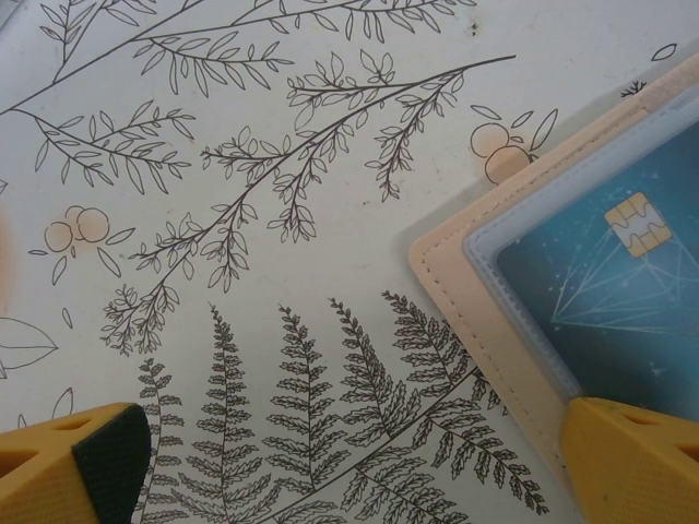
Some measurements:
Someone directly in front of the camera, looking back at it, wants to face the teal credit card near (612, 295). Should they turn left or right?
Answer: left
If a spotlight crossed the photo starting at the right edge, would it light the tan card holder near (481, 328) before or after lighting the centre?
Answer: before
